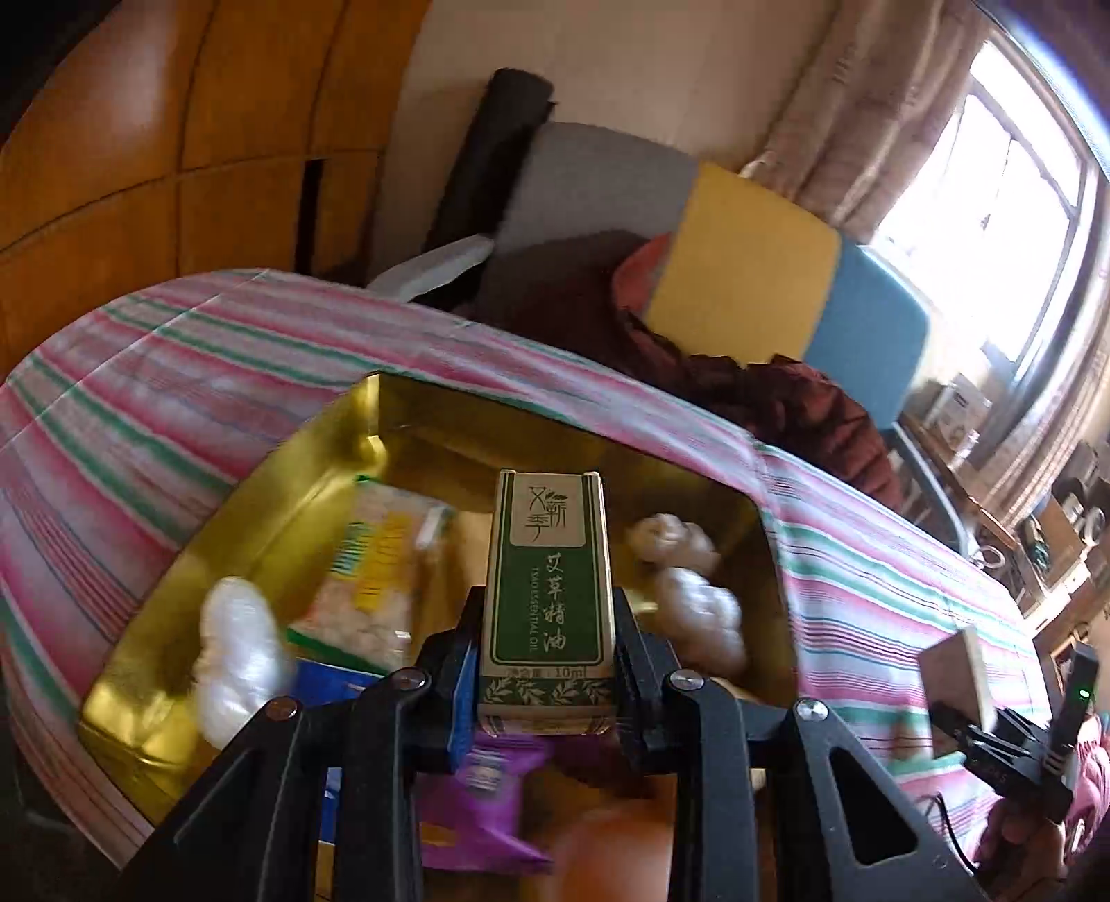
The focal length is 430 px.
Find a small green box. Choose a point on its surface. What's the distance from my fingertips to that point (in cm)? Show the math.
Where the fingertips would meet: at (544, 595), depth ≈ 13.1 cm
Small green box: at (545, 678), depth ≈ 8.6 cm
Forward = object depth − fingertip depth = 8.6 − 13.1 = -4.5 cm
Right of the fingertips ≈ 0.0 cm
Down from the fingertips ≈ 0.8 cm
Distance = √(forward² + right² + down²) = √((-4.5)² + 0.0² + 0.8²) = 4.6 cm
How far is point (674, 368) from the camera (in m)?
0.64
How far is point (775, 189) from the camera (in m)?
0.80
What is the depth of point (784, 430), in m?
0.60
